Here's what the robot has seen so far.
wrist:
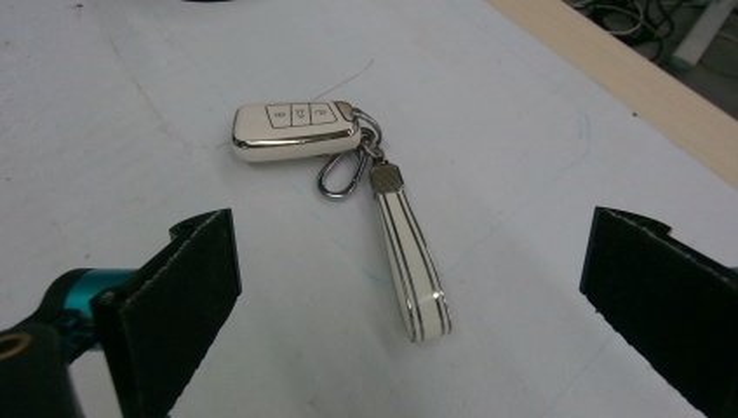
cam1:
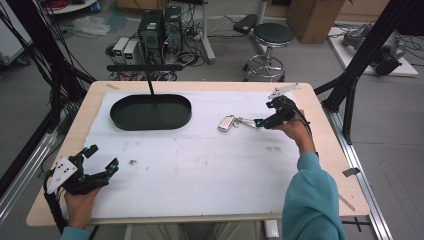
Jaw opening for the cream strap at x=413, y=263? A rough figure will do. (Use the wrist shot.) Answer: 2 cm
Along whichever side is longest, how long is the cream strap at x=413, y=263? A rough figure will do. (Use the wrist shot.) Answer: 9 cm
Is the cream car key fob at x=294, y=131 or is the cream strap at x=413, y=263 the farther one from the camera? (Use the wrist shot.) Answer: the cream car key fob
